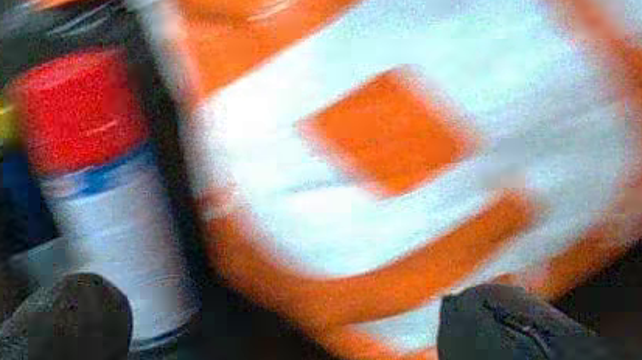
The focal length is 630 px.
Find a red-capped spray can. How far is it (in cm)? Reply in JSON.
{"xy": [83, 118], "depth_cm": 33.7}
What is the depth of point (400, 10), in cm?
26.4
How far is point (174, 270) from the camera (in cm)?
41.6
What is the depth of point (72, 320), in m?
0.08
